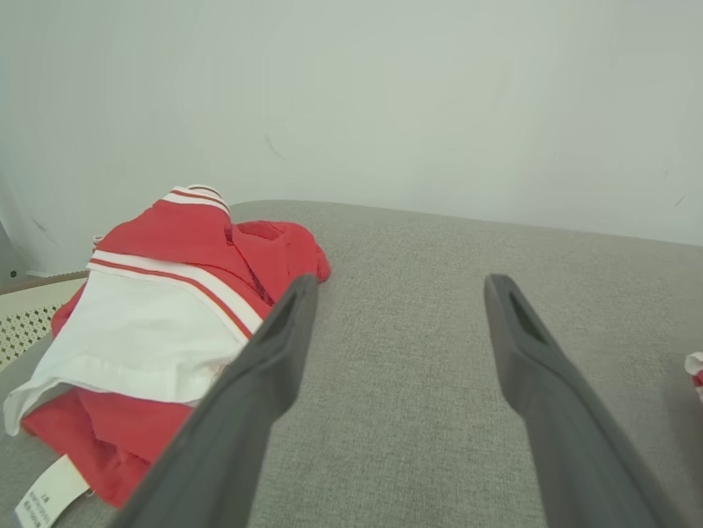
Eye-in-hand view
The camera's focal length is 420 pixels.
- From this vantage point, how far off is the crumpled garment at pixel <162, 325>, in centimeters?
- Approximately 24.5 centimeters.
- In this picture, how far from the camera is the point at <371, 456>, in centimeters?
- Approximately 20.1 centimeters.
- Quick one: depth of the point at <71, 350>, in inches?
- Approximately 9.2 inches.
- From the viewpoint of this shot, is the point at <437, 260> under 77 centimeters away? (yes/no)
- Yes.
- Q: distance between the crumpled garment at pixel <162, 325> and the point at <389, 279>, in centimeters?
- Approximately 15.8 centimeters.
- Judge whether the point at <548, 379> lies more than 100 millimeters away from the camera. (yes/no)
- No.
